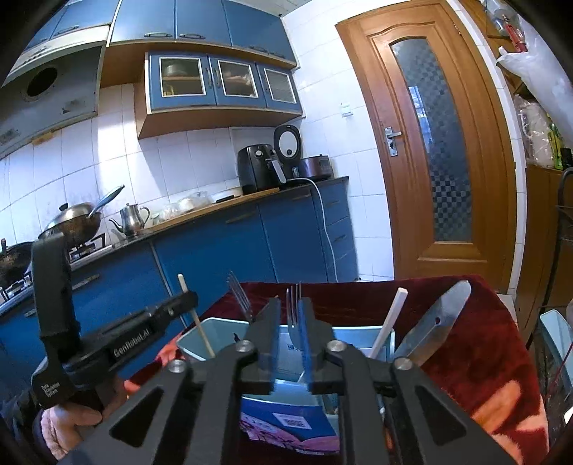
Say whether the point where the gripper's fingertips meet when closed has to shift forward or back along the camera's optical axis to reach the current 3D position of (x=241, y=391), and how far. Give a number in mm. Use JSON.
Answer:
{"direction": "back", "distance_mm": 65}

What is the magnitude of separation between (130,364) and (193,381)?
2.566 ft

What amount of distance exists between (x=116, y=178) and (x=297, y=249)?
1.054m

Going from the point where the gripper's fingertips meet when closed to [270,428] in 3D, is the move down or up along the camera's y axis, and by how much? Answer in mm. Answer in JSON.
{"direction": "down", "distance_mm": 95}

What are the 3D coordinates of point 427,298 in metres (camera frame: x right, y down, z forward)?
(0.237, 0.085, 0.309)

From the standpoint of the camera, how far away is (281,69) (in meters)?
1.217

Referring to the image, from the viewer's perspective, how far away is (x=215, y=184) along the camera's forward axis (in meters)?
1.291

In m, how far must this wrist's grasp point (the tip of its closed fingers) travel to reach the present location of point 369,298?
0.283

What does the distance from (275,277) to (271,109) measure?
1.036 metres

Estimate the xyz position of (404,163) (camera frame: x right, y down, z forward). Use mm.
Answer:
(689, -498, 1086)

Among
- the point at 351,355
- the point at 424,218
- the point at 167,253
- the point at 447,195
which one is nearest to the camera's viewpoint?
the point at 351,355

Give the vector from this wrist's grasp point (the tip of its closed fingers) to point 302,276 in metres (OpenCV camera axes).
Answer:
(0.077, 0.109, 1.020)

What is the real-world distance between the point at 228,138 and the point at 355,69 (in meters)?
0.972

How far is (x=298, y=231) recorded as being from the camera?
1112mm

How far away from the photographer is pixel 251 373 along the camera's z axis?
69 millimetres

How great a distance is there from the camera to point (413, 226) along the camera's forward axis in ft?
3.913

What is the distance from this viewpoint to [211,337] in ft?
0.737

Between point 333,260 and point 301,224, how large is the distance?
384 mm

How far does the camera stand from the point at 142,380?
25.3 centimetres

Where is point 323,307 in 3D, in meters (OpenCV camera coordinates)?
(0.065, 0.104, 0.377)

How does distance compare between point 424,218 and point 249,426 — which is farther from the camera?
point 424,218

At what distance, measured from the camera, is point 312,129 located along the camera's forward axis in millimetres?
1427

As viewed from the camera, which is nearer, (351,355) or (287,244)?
(351,355)

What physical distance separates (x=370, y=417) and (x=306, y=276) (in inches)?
44.70

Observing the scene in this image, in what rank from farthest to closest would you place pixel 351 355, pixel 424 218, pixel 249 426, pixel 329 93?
1. pixel 329 93
2. pixel 424 218
3. pixel 249 426
4. pixel 351 355

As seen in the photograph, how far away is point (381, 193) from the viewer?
129.8 cm
